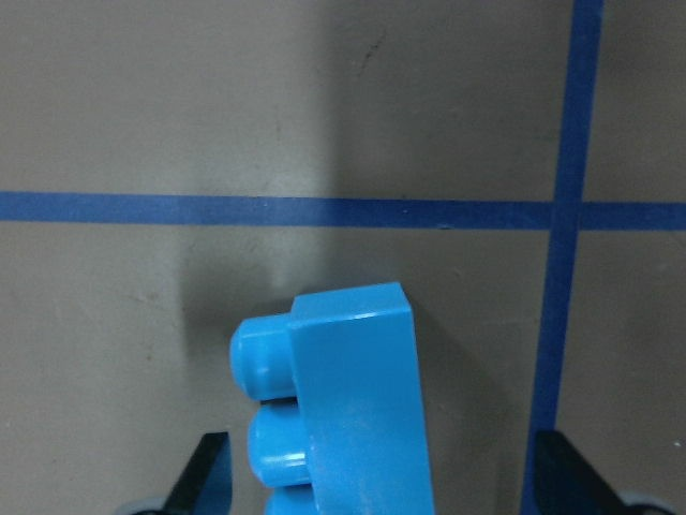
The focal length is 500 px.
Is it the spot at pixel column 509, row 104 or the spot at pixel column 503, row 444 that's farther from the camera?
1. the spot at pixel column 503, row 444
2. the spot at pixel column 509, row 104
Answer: 1.
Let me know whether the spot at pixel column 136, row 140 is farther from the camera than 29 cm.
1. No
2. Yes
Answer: 1.
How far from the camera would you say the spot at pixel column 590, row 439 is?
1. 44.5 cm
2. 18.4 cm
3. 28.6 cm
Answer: 2.
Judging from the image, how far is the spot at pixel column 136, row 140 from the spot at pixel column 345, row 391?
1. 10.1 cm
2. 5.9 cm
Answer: 1.
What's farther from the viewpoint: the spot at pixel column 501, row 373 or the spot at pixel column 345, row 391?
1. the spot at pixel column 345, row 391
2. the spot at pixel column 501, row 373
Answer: 2.
